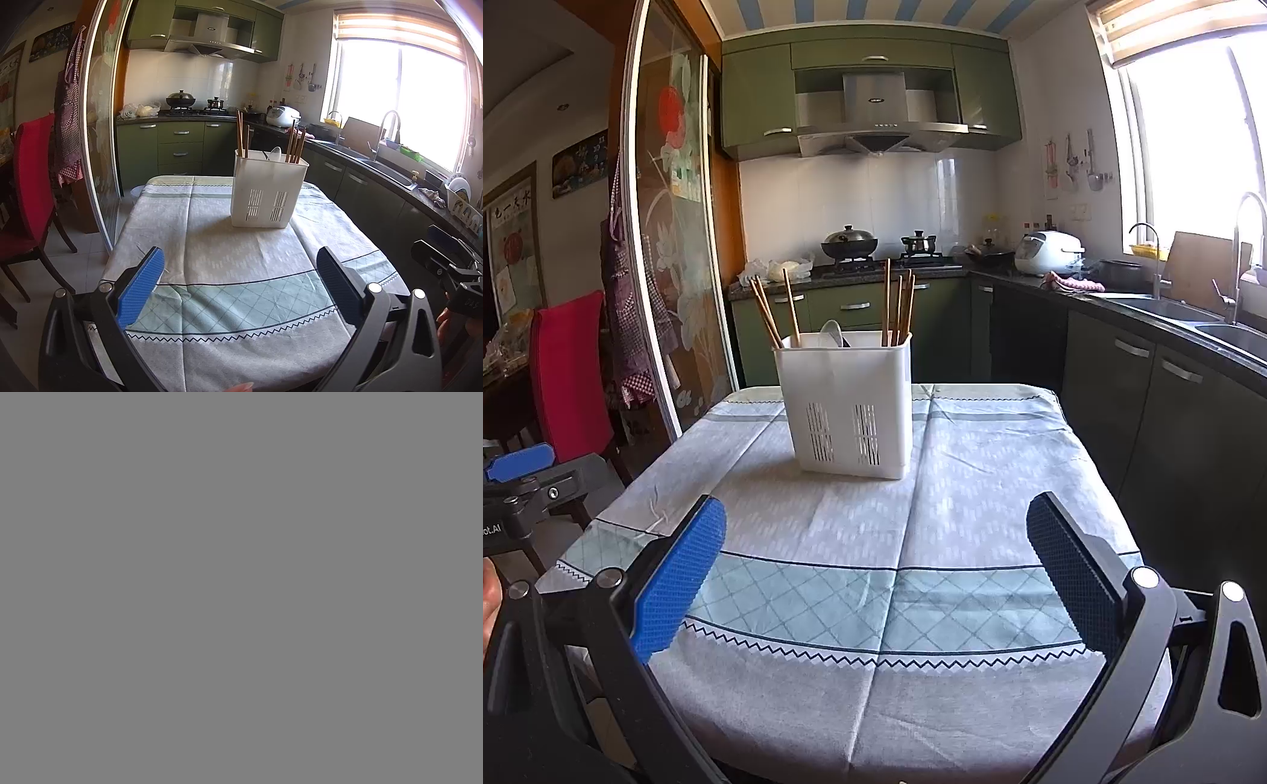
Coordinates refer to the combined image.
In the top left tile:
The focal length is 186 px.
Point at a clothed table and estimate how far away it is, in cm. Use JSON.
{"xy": [235, 259], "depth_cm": 32.2}
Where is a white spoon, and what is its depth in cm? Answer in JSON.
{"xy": [275, 153], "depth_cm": 38.7}
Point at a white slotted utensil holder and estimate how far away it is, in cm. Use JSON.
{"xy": [269, 193], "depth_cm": 36.7}
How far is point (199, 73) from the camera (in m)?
1.861
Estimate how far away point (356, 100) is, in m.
1.303
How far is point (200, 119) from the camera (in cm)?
167.1
